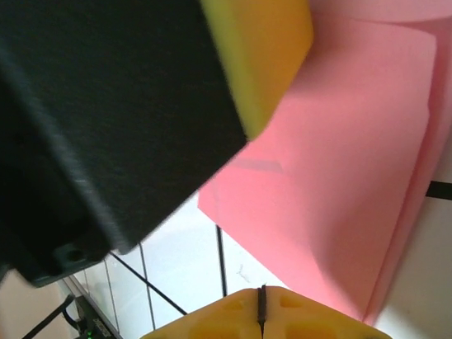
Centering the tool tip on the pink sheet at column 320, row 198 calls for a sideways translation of 18 mm to the right.
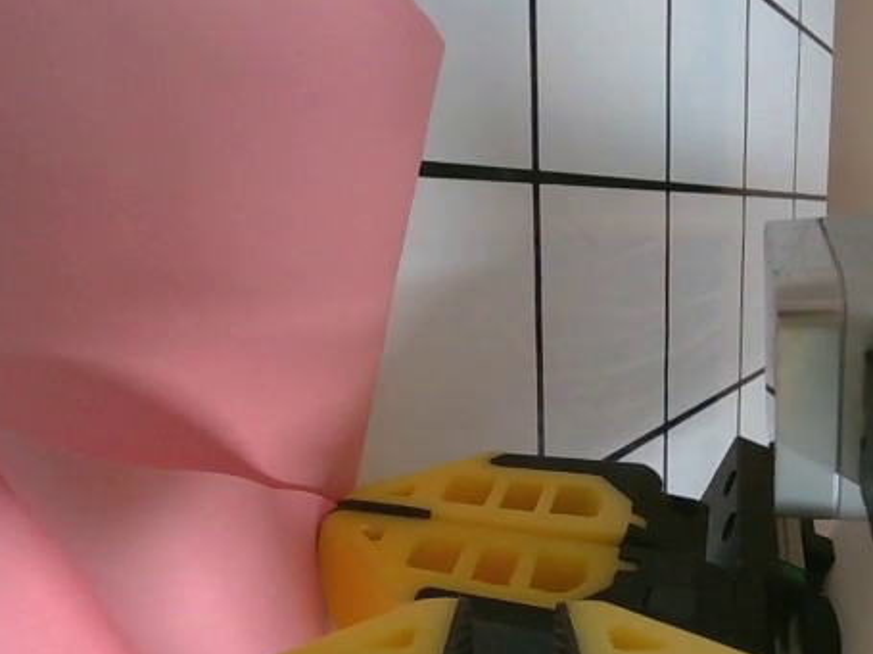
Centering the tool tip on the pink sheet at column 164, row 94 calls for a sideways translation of 59 mm to the left.
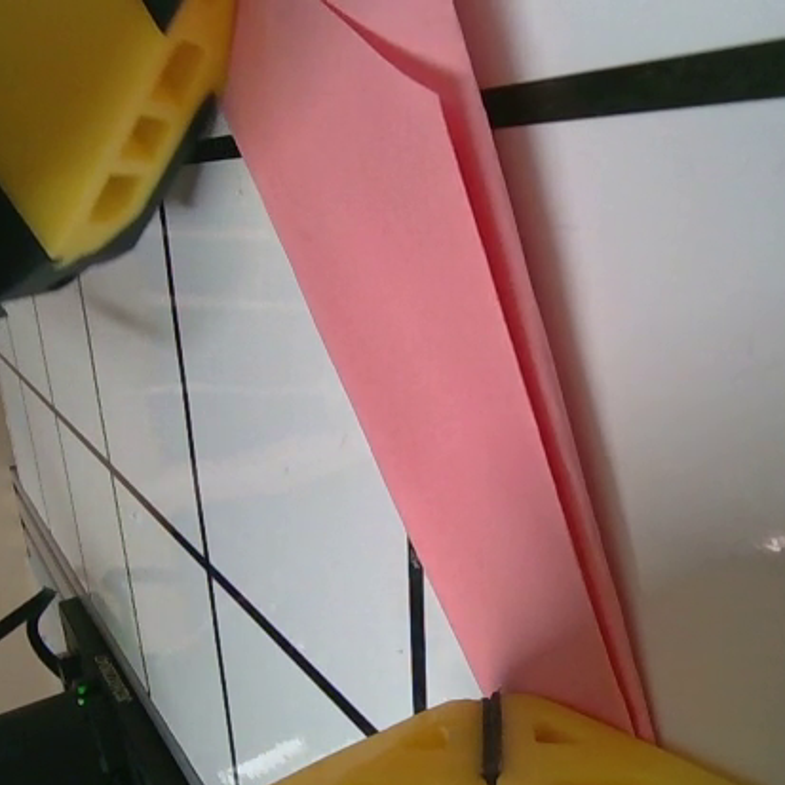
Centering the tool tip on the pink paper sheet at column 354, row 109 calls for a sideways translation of 17 mm to the left.
